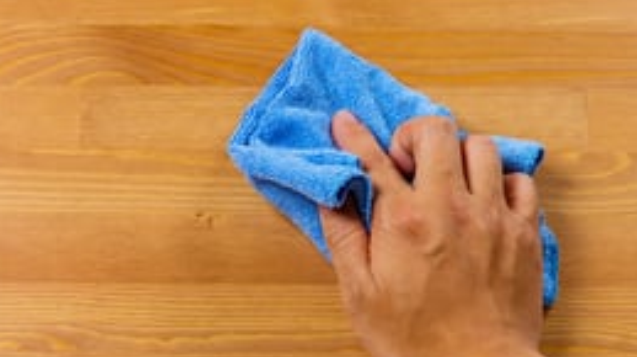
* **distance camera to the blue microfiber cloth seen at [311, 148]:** 60.9 cm.
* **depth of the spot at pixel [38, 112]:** 63.6 cm.
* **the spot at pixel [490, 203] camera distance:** 59.1 cm.
